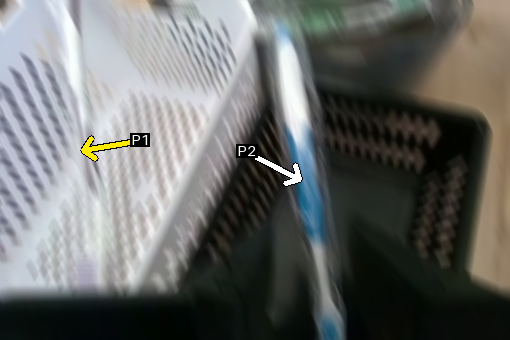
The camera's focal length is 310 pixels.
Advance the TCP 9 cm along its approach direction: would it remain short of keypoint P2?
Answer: no
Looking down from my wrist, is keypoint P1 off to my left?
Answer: yes
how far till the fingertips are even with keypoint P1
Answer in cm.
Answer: 7.4 cm
